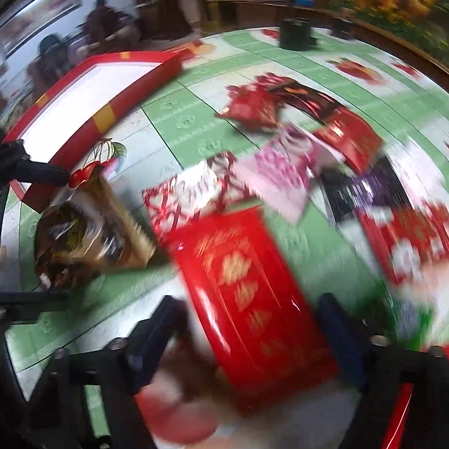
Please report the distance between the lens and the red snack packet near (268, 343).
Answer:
Approximately 10.7 centimeters.
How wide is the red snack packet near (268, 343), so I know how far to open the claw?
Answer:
My estimate is 5.6 centimeters.
